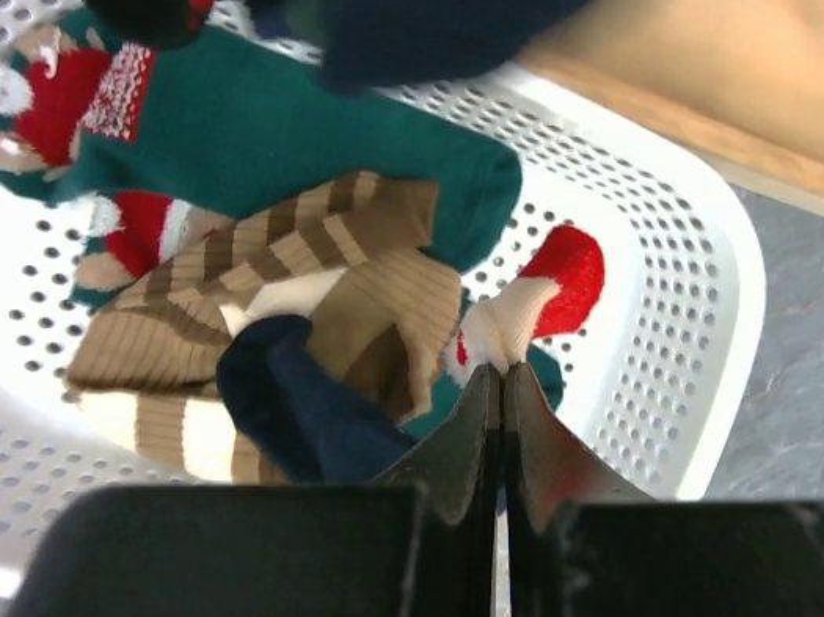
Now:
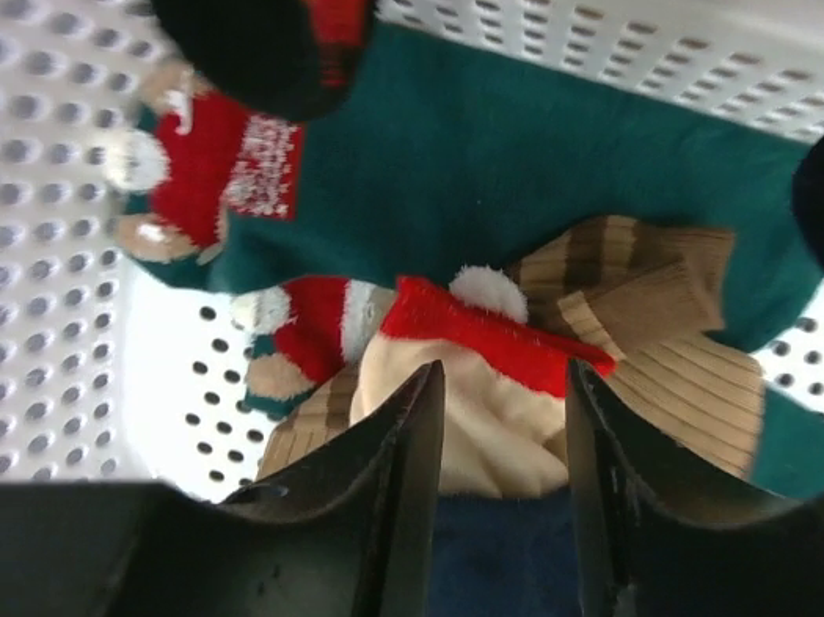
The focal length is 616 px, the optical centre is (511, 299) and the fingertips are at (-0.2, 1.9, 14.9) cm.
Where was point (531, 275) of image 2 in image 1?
[305, 202]
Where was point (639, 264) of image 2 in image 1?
[377, 200]
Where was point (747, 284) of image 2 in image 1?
[454, 227]
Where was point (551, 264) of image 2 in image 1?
[320, 196]
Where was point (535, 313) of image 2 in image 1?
[307, 226]
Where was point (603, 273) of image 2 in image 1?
[353, 204]
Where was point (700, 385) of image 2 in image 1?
[418, 283]
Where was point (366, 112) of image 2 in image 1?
[194, 79]
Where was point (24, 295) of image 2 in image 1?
out of view
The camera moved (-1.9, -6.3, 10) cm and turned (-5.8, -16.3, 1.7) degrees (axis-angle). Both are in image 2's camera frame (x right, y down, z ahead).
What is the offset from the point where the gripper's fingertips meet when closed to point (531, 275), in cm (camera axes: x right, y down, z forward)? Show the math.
Same point in image 1: (305, 202)
Lens distortion: small
Corrected for the turn = (305, 202) rotated by (5.8, 16.3, -1.7) degrees = (482, 147)
Disparity in y = 147 - 275 = -128 px
Pixels from centre = 147 - 299 = -152 px
Depth = (focal length * move down - pixels from centre * move ahead) / disparity = (616 * (-6.3) - (-152) * 10) / (-128) = (-3880.8 - (-1520)) / (-128) = -2360.8 / (-128) = 18.4 cm
Right of the camera = (x - centre x) * depth / focal length = (531 - 511) * 18.4 / 616 = 0.6 cm
Down from the camera = (y - centre y) * depth / focal length = (275 - 299) * 18.4 / 616 = -0.7 cm
Offset = (right, down, depth) - fingertips = (0.6, -0.7, 18.4) - (-0.2, 1.9, 14.9) = (0.8, -2.6, 3.5) cm
Between the fingers? no
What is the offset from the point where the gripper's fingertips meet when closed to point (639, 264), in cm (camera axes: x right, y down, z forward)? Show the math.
Same point in image 1: (377, 200)
Lens distortion: small
Corrected for the turn = (377, 200) rotated by (5.8, 16.3, -1.7) degrees = (550, 139)
Disparity in y = 139 - 264 = -125 px
Pixels from centre = 139 - 299 = -160 px
Depth = (focal length * move down - pixels from centre * move ahead) / disparity = (616 * (-6.3) - (-160) * 10) / (-125) = (-3880.8 - (-1600)) / (-125) = -2280.8 / (-125) = 18.2 cm
Right of the camera = (x - centre x) * depth / focal length = (639 - 511) * 18.2 / 616 = 3.8 cm
Down from the camera = (y - centre y) * depth / focal length = (264 - 299) * 18.2 / 616 = -1.0 cm
Offset = (right, down, depth) - fingertips = (3.8, -1.0, 18.2) - (-0.2, 1.9, 14.9) = (4.0, -2.9, 3.3) cm
Between the fingers? no
